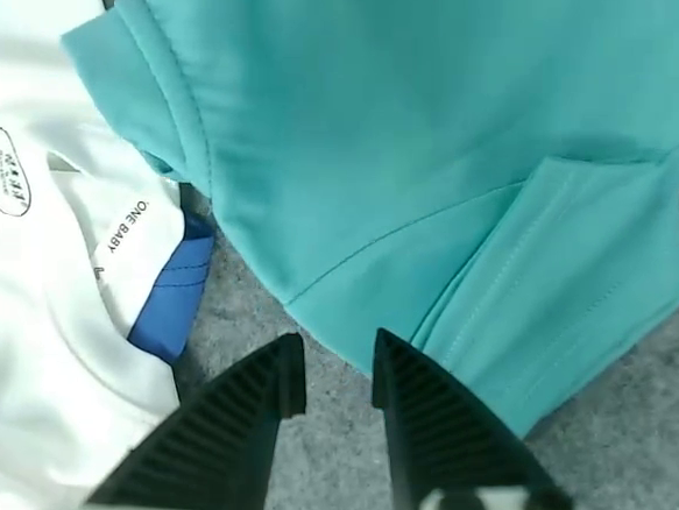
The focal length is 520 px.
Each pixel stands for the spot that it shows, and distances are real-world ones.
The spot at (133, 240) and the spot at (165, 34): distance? 73 millimeters
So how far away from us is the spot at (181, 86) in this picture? 165 millimeters
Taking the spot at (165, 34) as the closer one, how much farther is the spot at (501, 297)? 31 millimeters
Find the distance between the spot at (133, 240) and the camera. 193 millimeters
